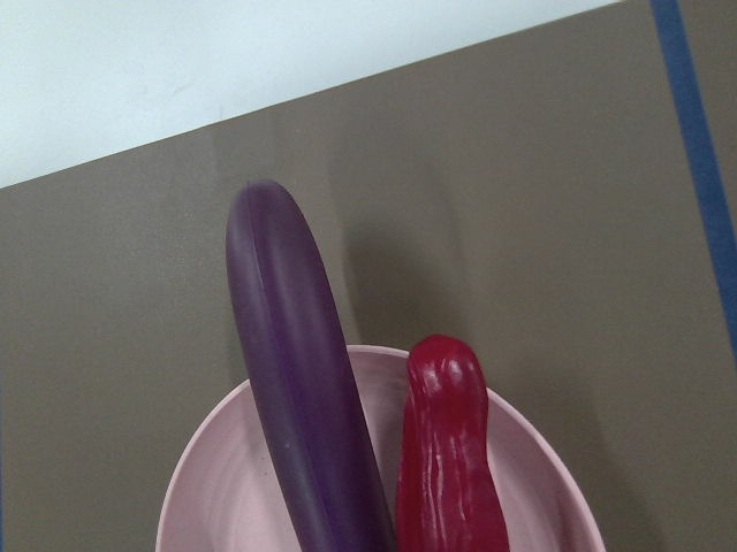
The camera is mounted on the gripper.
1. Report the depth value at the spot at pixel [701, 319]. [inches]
8.6
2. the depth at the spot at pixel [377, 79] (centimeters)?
27.5
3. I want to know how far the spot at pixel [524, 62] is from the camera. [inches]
9.9
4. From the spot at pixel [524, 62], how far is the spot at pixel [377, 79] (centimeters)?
7.3
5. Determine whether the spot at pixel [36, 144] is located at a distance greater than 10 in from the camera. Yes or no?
yes
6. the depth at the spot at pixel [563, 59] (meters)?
0.246
